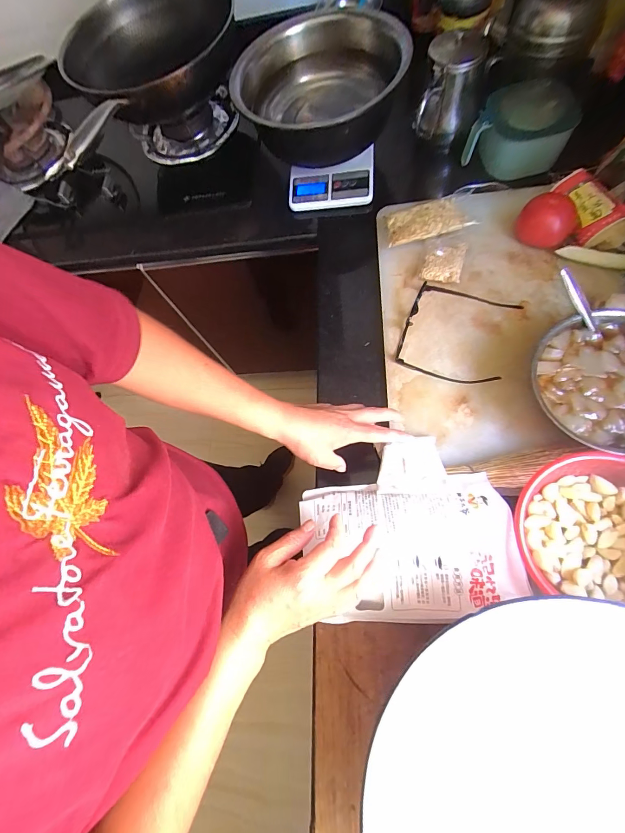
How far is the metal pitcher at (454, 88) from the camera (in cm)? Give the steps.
Endpoints: (464, 30), (440, 145)
Actual size ≈ 19.3 cm
Apparent size = √((464 − 440)² + (145 − 30)²) = 117 px
Focal length ≈ 360 px
Depth = focal length × actual size ÷ apparent size = 360 × 19.3 ÷ 117 = 59.4 cm
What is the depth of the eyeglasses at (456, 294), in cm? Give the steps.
Endpoints: (396, 346), (501, 379)
Actual size ≈ 16.1 cm
Apparent size = √((501 − 396)² + (379 − 346)²) = 110 px
Depth = focal length × actual size ÷ apparent size = 360 × 16.1 ÷ 110 = 52.7 cm
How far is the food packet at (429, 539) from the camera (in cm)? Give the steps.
Endpoints: (305, 551), (513, 529)
Actual size ≈ 23.3 cm
Apparent size = √((513 − 305)² + (551 − 529)²) = 209 px
Depth = focal length × actual size ÷ apparent size = 360 × 23.3 ÷ 209 = 40.1 cm
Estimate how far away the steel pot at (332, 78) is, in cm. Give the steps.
Endpoints: (229, 77), (404, 77)
Actual size ≈ 30.1 cm
Apparent size = 404 − 229 = 175 px
Depth = focal length × actual size ÷ apparent size = 360 × 30.1 ÷ 175 = 61.9 cm
